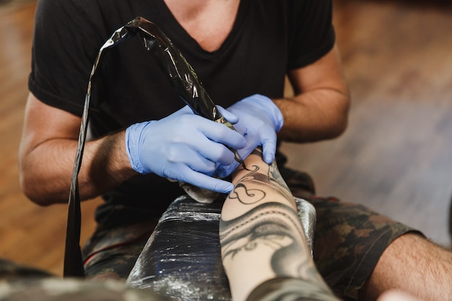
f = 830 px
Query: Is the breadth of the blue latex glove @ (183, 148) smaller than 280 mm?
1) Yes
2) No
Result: 1
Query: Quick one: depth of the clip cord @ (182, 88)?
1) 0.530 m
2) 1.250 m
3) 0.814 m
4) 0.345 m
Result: 2
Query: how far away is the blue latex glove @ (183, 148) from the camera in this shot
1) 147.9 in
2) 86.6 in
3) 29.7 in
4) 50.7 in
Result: 4
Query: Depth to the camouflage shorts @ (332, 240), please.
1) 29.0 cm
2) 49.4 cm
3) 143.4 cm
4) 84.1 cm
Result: 3
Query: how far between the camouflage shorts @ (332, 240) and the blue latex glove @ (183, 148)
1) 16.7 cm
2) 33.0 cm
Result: 2
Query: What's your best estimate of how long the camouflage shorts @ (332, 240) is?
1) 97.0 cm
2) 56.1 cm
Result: 2
